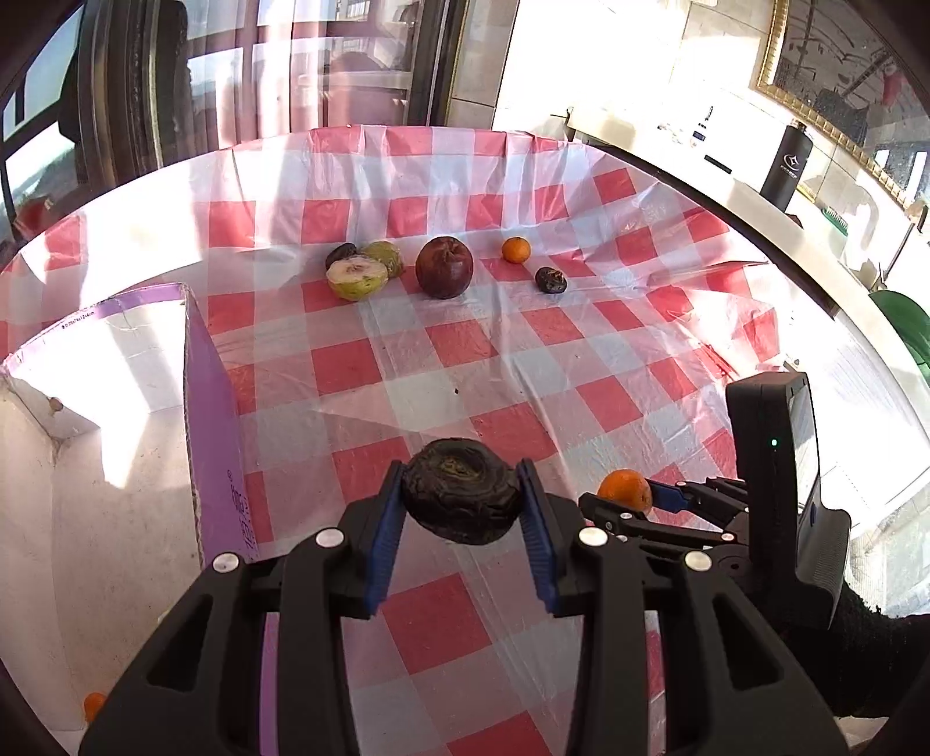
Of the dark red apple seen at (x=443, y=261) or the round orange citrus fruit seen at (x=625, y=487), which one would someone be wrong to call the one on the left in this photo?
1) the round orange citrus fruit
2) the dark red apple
1
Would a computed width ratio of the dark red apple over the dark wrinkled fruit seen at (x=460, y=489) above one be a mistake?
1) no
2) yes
1
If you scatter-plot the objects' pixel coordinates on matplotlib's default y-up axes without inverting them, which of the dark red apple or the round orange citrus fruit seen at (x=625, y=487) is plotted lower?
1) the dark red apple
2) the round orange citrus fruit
1
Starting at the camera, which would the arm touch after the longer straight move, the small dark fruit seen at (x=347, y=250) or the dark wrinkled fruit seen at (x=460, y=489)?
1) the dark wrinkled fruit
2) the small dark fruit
2
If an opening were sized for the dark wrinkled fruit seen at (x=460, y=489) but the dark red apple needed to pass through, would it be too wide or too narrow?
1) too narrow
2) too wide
1
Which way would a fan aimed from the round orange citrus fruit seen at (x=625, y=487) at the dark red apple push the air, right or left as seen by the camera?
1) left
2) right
1
